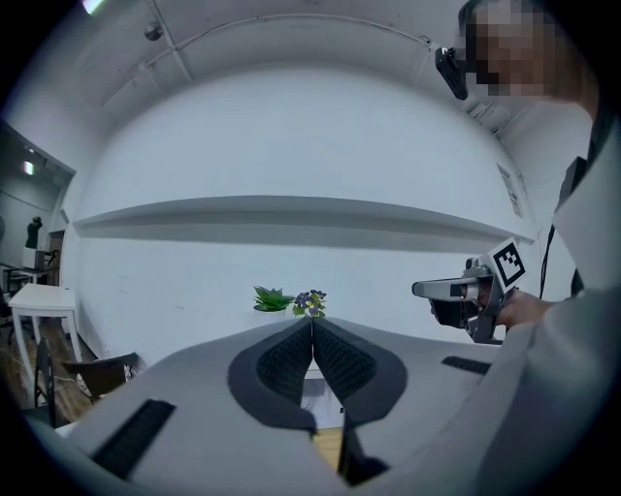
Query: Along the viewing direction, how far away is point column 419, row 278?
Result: 25.1 inches
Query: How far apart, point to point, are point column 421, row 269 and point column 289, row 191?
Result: 28.9 inches
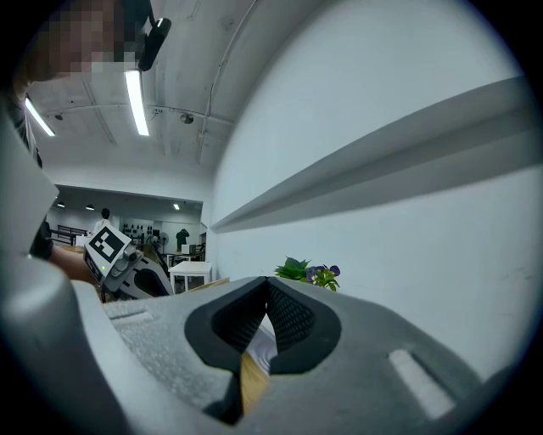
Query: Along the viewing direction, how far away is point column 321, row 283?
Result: 12.5 inches
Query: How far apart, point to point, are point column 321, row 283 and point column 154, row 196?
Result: 138.1 inches
